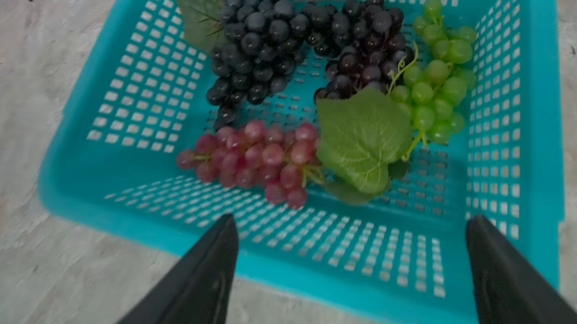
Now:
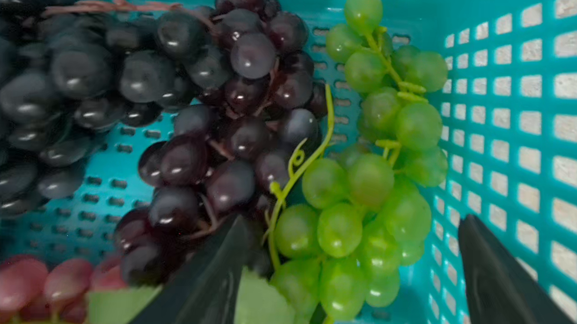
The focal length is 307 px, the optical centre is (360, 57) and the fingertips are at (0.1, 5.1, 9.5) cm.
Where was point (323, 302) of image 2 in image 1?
[414, 121]
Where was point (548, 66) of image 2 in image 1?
[511, 20]
